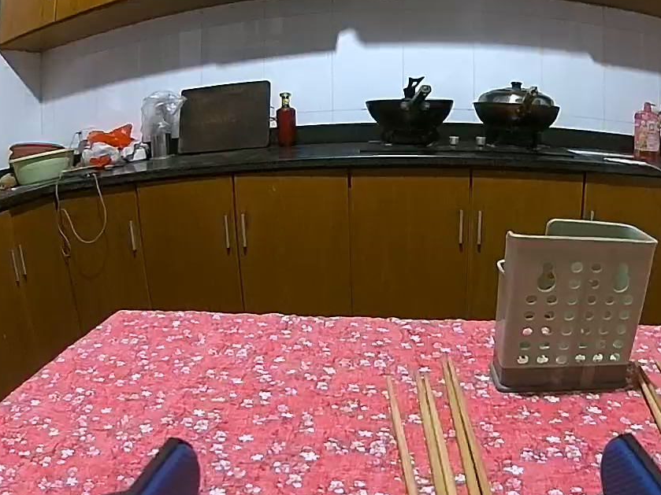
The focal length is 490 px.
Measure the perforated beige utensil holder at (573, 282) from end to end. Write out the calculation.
Physical span ≈ 15.8 cm
Opposite edges: (568, 390), (579, 220)
Apparent span = √((579 − 568)² + (390 − 220)²) = 170 px
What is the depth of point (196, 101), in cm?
184.5
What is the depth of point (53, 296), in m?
1.480
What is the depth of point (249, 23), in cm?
178.6
